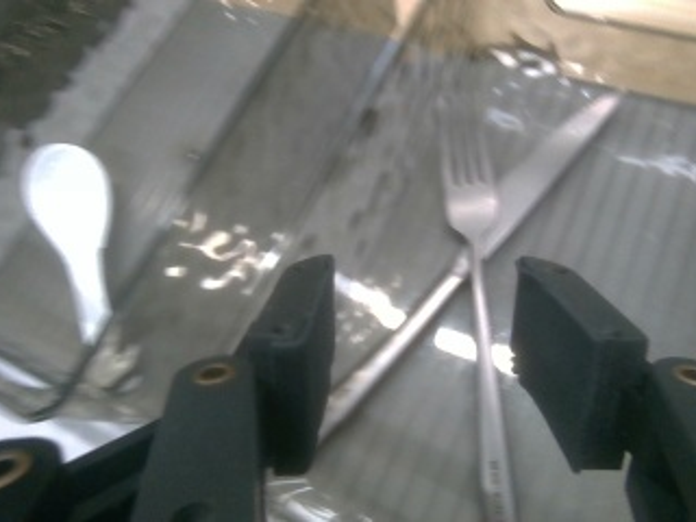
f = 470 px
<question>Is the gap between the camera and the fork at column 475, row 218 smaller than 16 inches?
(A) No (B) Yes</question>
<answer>(B)</answer>
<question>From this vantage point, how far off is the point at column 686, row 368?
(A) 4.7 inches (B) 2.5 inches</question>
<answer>(B)</answer>
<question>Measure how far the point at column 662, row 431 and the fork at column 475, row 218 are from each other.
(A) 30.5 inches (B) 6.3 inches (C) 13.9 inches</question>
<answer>(B)</answer>
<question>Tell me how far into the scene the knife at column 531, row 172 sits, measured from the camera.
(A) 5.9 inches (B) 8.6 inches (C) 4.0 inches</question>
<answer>(B)</answer>
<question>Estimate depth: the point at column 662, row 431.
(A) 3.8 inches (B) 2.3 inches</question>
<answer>(B)</answer>
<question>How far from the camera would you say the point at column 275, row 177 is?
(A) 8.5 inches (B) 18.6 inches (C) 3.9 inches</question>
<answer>(A)</answer>
